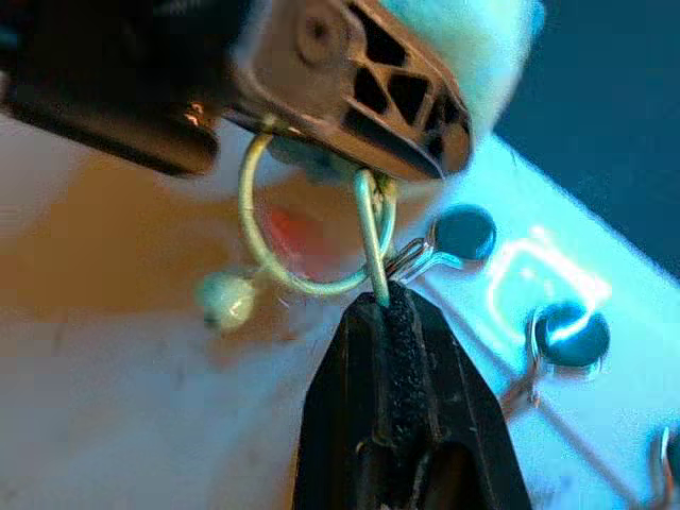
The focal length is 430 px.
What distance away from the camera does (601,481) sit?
0.11 meters

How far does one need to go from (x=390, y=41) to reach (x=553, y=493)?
11.5 centimetres

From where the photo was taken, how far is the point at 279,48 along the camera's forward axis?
6.1 centimetres

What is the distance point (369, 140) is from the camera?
3.03 inches

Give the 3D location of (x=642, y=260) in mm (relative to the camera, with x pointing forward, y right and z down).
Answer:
(131, 92, 3)

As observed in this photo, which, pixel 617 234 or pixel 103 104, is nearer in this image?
pixel 103 104

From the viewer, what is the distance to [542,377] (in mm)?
122

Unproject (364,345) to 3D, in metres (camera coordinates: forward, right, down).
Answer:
(0.077, 0.004, 0.017)

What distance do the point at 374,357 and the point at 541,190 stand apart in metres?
0.10

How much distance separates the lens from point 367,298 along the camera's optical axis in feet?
0.31

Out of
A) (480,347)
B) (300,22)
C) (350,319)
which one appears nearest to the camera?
(300,22)

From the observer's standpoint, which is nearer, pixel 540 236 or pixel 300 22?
pixel 300 22

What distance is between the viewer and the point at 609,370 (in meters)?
0.12

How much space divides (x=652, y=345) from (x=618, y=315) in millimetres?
11

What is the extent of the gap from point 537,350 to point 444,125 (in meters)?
0.07

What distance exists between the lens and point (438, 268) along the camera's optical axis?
13.8 centimetres

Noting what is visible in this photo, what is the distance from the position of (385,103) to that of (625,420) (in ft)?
0.35

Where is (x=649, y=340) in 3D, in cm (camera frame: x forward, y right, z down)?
(12.2, 8.8, 2.6)

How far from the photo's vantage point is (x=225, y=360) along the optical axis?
13.1cm

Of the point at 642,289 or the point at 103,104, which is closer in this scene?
the point at 103,104

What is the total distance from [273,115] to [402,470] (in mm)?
56

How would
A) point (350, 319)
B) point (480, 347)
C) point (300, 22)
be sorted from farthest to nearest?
point (480, 347) → point (350, 319) → point (300, 22)

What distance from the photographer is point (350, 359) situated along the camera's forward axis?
0.07 meters
